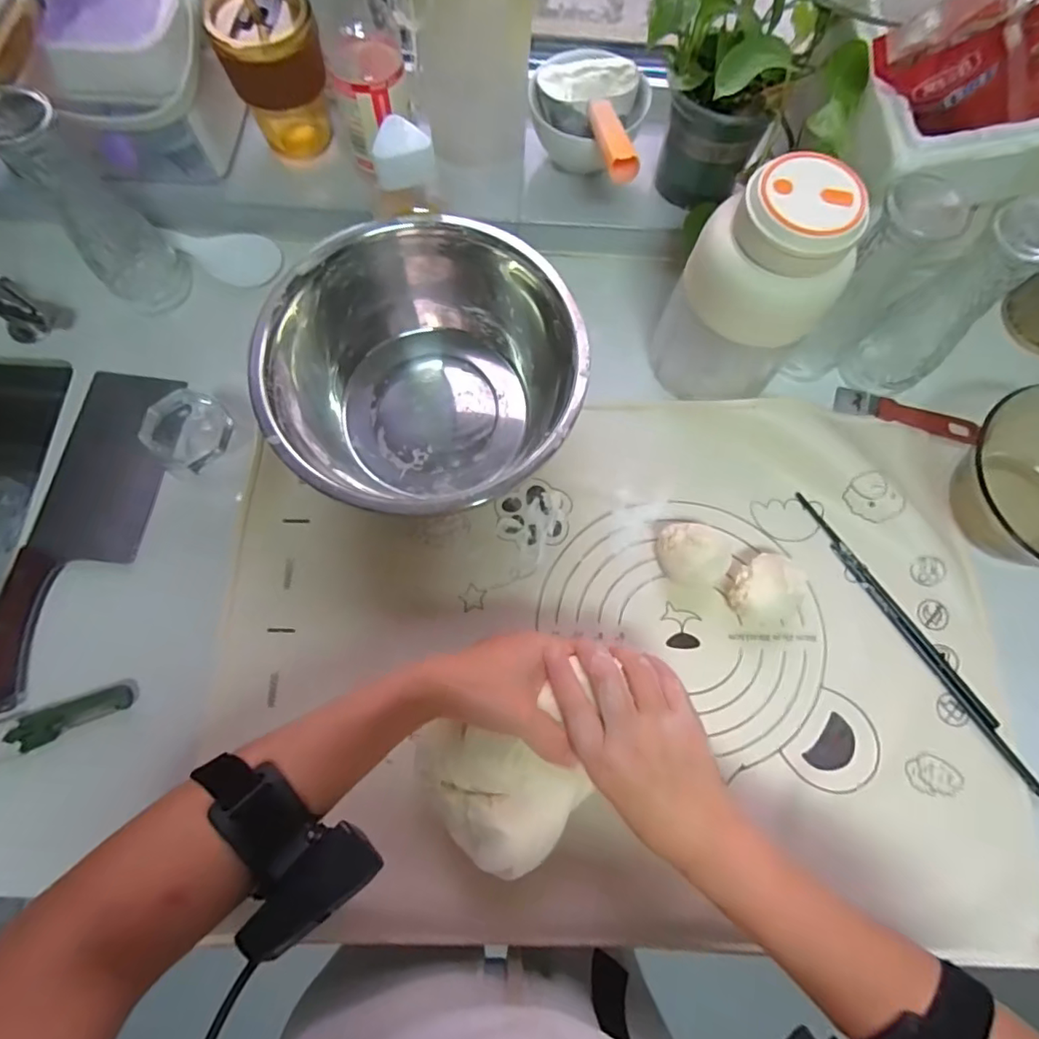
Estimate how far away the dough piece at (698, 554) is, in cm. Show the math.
Opposite edges: (655, 553), (733, 553)
Real span ≈ 6.6 cm
Span in the image = 733 - 655 = 78 px
Focal length ≈ 550 px
Distance = focal length × real span / span in the image = 550 × 6.6 / 78 = 46.5 cm
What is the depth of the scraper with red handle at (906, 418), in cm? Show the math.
Opposite edges: (834, 397), (977, 434)
Real span ≈ 14.1 cm
Span in the image = √((977 - 834)² + (434 - 397)²) = 148 px
Distance = focal length × real span / span in the image = 550 × 14.1 / 148 = 52.4 cm
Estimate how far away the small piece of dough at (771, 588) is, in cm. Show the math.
Opposite edges: (728, 588), (807, 588)
Real span ≈ 6.5 cm
Span in the image = 807 - 728 = 79 px
Distance = focal length × real span / span in the image = 550 × 6.5 / 79 = 45.3 cm
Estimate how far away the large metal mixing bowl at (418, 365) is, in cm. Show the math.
Opposite edges: (249, 365), (590, 365)
Real span ≈ 28.9 cm
Span in the image = 590 - 249 = 341 px
Distance = focal length × real span / span in the image = 550 × 28.9 / 341 = 46.6 cm
